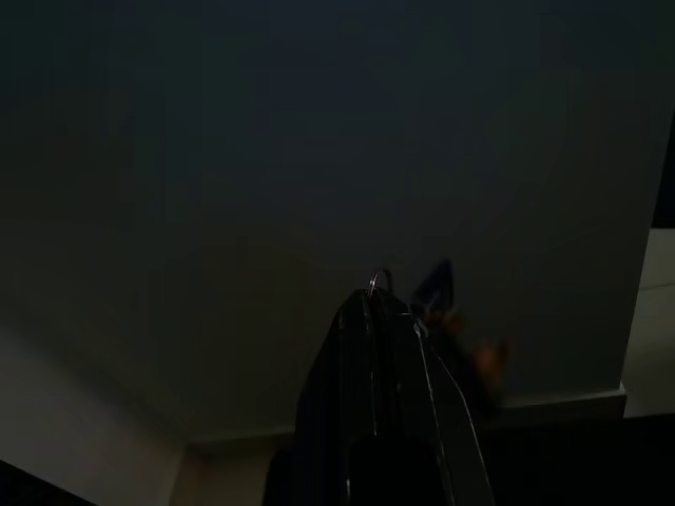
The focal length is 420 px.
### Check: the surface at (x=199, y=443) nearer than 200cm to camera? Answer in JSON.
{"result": true}

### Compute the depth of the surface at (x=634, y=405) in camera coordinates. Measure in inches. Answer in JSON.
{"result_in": 30.9}

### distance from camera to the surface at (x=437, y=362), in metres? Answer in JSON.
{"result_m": 0.083}

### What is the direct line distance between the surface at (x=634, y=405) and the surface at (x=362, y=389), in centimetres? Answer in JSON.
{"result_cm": 92.9}

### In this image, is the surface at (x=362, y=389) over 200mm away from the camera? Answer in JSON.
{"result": false}

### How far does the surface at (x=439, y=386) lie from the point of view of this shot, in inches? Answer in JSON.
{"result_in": 3.0}

